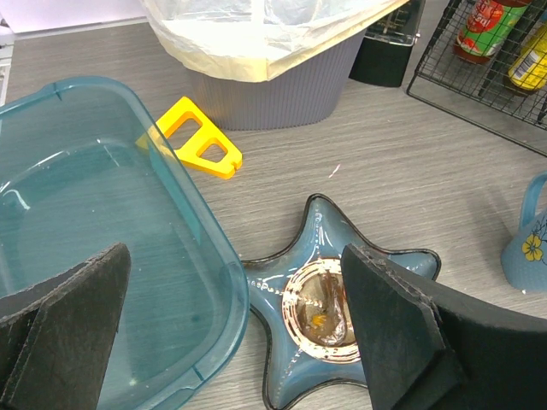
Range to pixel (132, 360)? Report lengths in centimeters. 35.8 cm
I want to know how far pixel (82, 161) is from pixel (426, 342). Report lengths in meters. 0.474 m
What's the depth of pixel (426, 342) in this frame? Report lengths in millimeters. 86 mm
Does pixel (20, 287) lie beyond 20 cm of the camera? yes
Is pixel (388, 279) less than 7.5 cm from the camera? no
